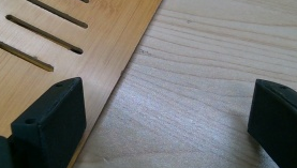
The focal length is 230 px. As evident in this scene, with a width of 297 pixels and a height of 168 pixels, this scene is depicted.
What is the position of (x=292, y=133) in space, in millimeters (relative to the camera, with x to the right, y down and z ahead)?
(43, 15, 69)

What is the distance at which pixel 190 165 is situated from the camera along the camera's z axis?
0.099 metres

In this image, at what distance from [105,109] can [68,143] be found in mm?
39

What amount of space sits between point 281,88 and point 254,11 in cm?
7.8

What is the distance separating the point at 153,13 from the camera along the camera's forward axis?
0.138m

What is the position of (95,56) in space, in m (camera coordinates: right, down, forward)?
(-0.027, -0.015, 0.121)

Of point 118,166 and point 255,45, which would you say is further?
point 255,45

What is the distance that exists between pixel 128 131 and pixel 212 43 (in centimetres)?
6.7

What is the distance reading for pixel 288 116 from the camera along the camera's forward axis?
7.0cm

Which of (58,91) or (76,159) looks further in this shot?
(76,159)

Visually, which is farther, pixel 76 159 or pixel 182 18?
pixel 182 18

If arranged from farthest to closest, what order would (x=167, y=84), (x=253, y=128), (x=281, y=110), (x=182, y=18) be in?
1. (x=182, y=18)
2. (x=167, y=84)
3. (x=253, y=128)
4. (x=281, y=110)

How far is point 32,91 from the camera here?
102mm

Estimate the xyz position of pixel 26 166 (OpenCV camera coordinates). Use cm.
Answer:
(-3.3, 2.2, 6.2)

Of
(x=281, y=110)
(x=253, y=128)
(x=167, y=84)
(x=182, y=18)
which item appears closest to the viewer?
(x=281, y=110)

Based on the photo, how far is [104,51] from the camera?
123 mm

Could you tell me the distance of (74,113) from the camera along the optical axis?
0.262ft

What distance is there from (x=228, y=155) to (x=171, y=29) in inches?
2.97

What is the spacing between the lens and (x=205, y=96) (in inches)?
4.48

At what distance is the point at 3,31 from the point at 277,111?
0.429 feet

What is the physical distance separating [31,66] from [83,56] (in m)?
0.025

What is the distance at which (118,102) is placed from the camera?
0.375 ft

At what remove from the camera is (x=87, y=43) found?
12.4cm
